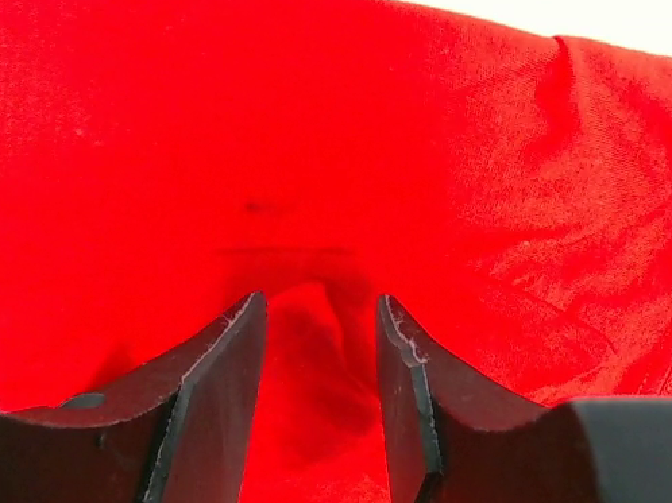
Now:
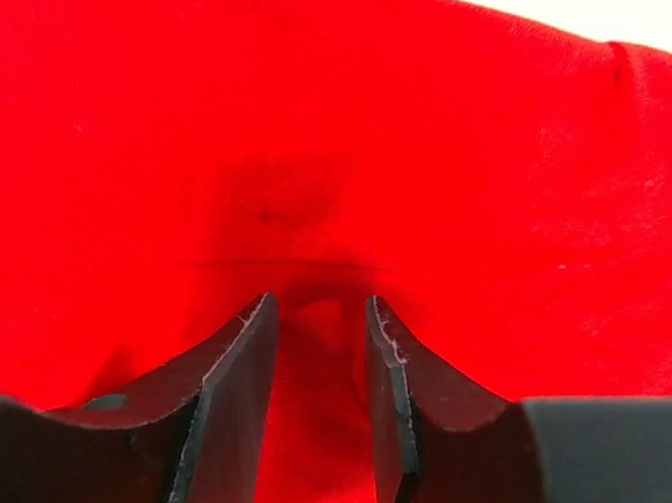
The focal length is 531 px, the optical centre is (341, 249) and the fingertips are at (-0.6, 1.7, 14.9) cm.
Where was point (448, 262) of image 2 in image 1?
[421, 245]
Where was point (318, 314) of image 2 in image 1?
[307, 295]
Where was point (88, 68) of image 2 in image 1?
[86, 79]
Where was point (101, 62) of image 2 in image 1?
[98, 74]
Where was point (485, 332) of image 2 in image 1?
[459, 311]
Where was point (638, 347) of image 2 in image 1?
[604, 319]
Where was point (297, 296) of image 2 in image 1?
[287, 281]
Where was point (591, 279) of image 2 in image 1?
[552, 255]
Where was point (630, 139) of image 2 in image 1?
[578, 123]
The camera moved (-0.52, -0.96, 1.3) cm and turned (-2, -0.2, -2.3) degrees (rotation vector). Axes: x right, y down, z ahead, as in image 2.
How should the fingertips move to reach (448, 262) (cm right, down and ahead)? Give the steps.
Match in image 1: (421, 245)
Lens distortion: small
With the camera's turn undone = (421, 245) rotated by (2, 0.2, 2.3) degrees = (423, 230)
Disparity in y = 230 - 262 = -32 px
Pixels from centre = 230 - 249 = -19 px
Depth = (focal length · move down - pixels from centre · move ahead) / disparity = (531 · (-0.96) - (-19) · 1.3) / (-32) = (-509.76 - (-24.7)) / (-32) = -485.06 / (-32) = 15.2 cm
Right of the camera = (x - centre x) · depth / focal length = (448 - 341) · 15.2 / 531 = 3.1 cm
Down from the camera = (y - centre y) · depth / focal length = (262 - 249) · 15.2 / 531 = 0.4 cm
From the fingertips = (right, down, depth) - fingertips = (3.1, 0.4, 15.2) - (-0.6, 1.7, 14.9) = (3.7, -1.3, 0.3) cm
Between the fingers? maybe
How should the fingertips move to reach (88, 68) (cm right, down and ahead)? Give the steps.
Match in image 1: (86, 79)
Lens distortion: small
With the camera's turn undone = (86, 79) rotated by (2, 0.2, 2.3) degrees = (93, 48)
Disparity in y = 48 - 68 = -20 px
Pixels from centre = 48 - 249 = -201 px
Depth = (focal length · move down - pixels from centre · move ahead) / disparity = (531 · (-0.96) - (-201) · 1.3) / (-20) = (-509.76 - (-261.3)) / (-20) = -248.46 / (-20) = 12.4 cm
Right of the camera = (x - centre x) · depth / focal length = (88 - 341) · 12.4 / 531 = -5.9 cm
Down from the camera = (y - centre y) · depth / focal length = (68 - 249) · 12.4 / 531 = -4.2 cm
From the fingertips = (right, down, depth) - fingertips = (-5.9, -4.2, 12.4) - (-0.6, 1.7, 14.9) = (-5.3, -5.9, -2.5) cm
Between the fingers? no
